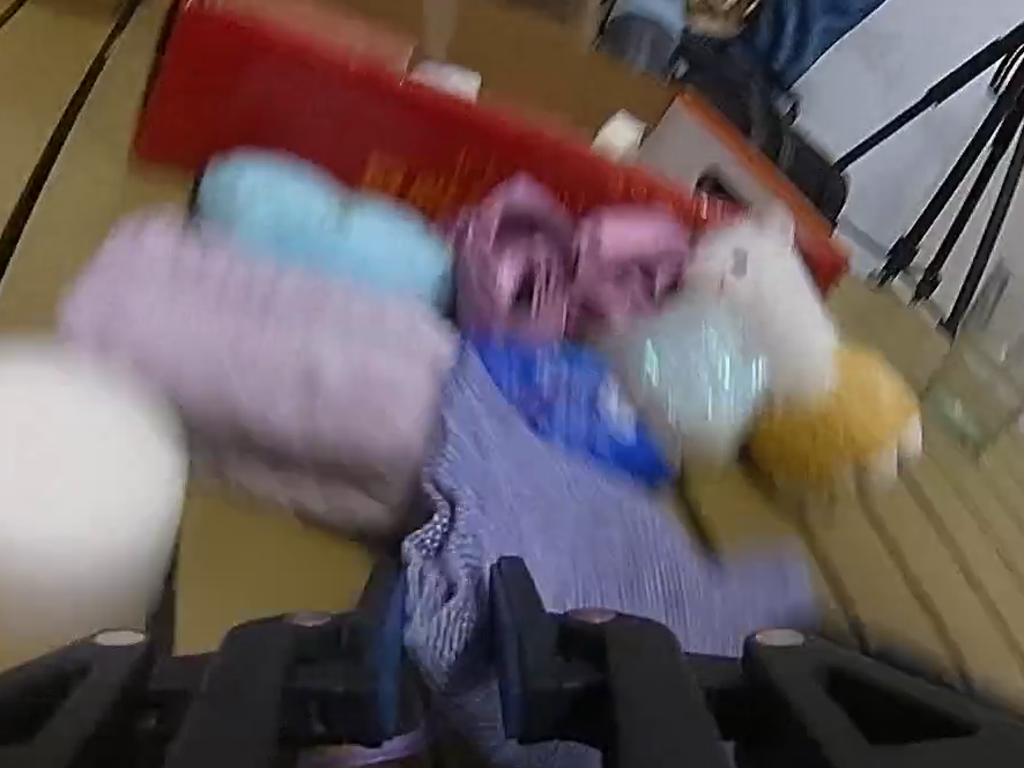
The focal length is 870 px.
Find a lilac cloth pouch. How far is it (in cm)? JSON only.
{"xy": [302, 381], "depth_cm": 18.6}
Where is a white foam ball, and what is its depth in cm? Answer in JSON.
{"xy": [39, 470], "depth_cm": 14.1}
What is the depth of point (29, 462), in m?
0.141
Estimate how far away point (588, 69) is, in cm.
53.1
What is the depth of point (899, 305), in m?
0.677
